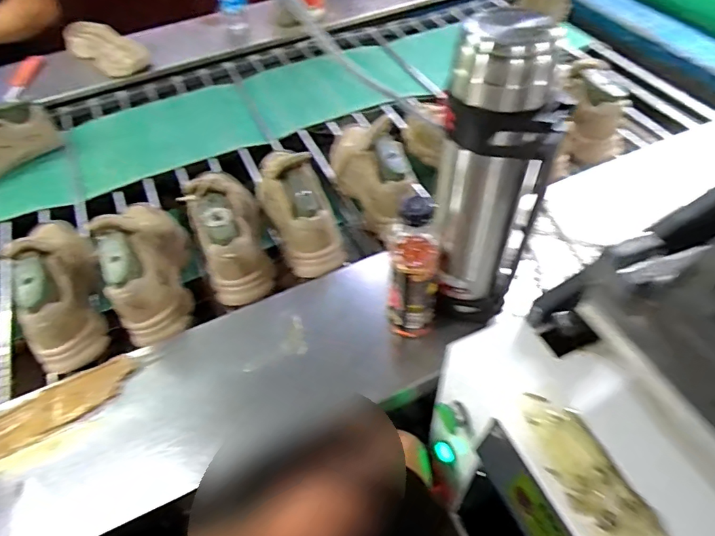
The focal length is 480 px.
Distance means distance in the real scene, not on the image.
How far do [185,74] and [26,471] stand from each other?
960 millimetres

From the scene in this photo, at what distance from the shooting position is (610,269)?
431mm

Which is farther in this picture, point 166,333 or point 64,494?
point 166,333

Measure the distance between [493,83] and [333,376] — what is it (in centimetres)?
41.4

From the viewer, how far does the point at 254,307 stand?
740 millimetres

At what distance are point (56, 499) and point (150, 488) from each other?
115mm

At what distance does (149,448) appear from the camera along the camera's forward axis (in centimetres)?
61.4

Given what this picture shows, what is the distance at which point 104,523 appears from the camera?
56.2cm

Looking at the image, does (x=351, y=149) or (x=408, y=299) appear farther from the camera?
(x=351, y=149)

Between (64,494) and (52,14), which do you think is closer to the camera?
(64,494)

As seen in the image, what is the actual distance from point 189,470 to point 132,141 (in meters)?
0.829

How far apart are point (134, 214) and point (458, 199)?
523 millimetres

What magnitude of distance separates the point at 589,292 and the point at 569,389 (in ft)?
0.361

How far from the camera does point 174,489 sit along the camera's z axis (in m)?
0.589

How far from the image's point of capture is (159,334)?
0.731 m

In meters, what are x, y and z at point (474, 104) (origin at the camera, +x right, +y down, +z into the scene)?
(0.120, -0.166, 0.500)

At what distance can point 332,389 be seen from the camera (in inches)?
25.87

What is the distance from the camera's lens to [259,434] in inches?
24.85

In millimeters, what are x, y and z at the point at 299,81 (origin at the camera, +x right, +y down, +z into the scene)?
(-152, -491, 1305)

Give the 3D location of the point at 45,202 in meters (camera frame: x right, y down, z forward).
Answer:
(-0.666, -0.138, 1.042)

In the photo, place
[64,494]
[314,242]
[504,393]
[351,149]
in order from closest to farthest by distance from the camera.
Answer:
1. [504,393]
2. [64,494]
3. [314,242]
4. [351,149]

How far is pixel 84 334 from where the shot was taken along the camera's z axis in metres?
0.705

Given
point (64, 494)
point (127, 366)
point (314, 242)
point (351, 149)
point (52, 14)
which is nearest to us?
point (64, 494)
